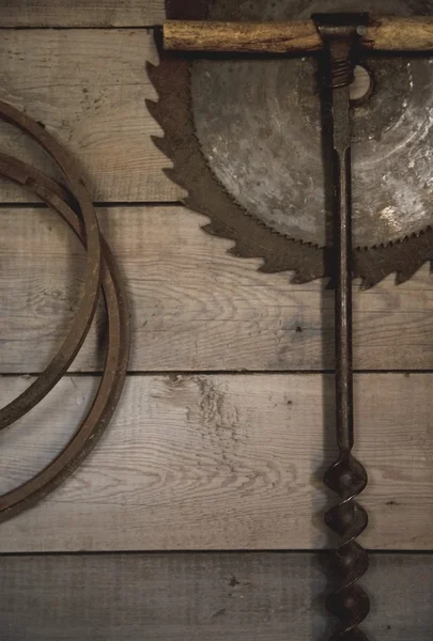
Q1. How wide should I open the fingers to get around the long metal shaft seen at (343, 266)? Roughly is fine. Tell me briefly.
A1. Best guess: 11 mm.

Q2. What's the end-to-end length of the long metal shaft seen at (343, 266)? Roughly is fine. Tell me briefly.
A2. That's around 312 mm.

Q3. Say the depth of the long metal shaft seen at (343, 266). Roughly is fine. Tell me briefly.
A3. It's about 981 mm away.

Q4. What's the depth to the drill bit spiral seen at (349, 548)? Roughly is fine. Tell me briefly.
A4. Close to 965 mm.

